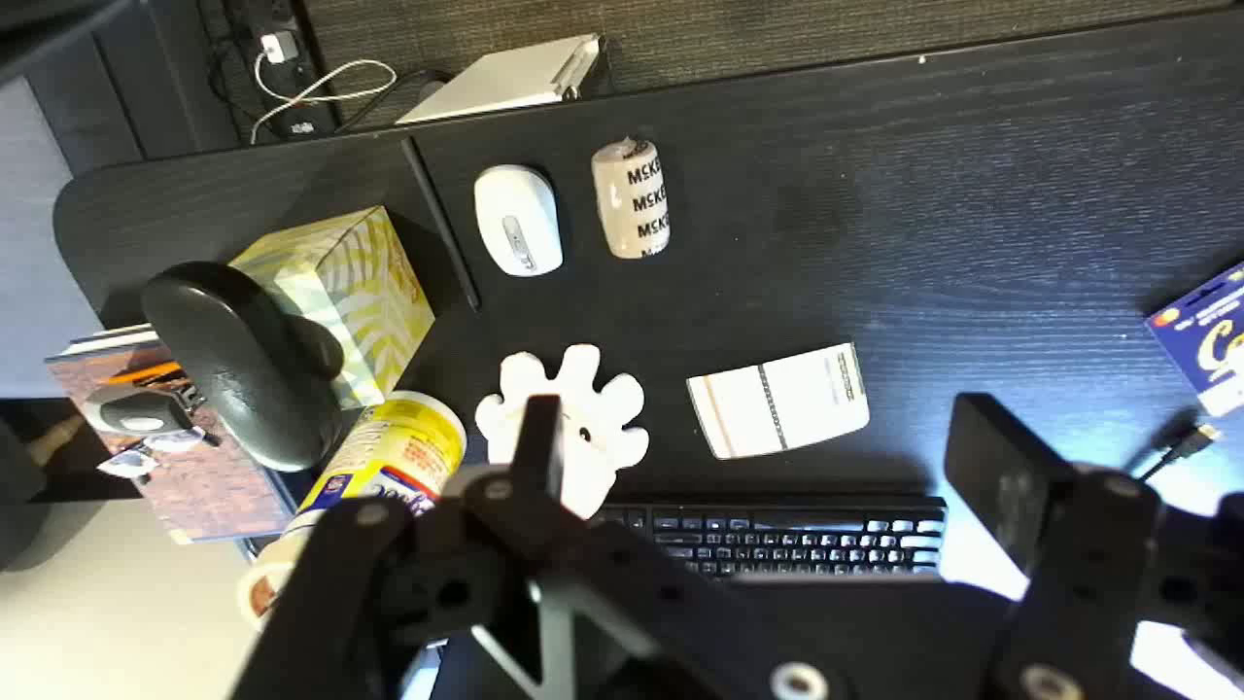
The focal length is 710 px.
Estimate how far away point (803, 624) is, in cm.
8.8
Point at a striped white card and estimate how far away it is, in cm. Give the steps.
Position in the image: (778, 401)
Opposite edges: (700, 423), (864, 385)
Size in the image = √((864 - 700)² + (423 - 385)²) = 168 px
Real size ≈ 15.3 cm
Distance from the camera = focal length · real size / size in the image = 710 · 15.3 / 168 = 64.7 cm
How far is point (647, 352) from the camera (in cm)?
65.0
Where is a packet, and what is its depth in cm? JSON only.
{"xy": [1211, 334], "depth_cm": 59.1}
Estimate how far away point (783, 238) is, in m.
0.582
